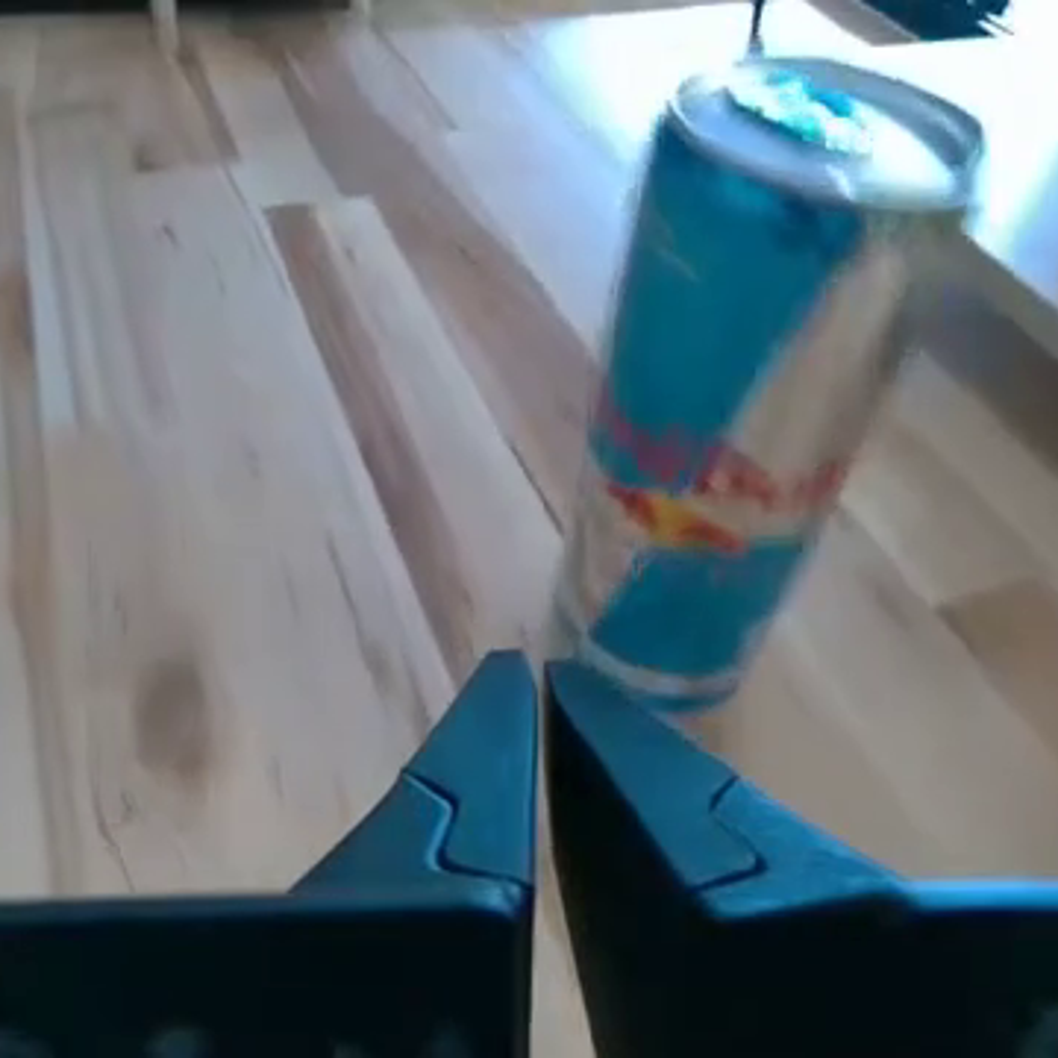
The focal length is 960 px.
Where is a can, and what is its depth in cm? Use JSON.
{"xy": [812, 163], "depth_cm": 13.8}
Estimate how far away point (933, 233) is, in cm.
14.1
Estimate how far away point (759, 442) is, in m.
0.166
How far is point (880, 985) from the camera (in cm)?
3.8
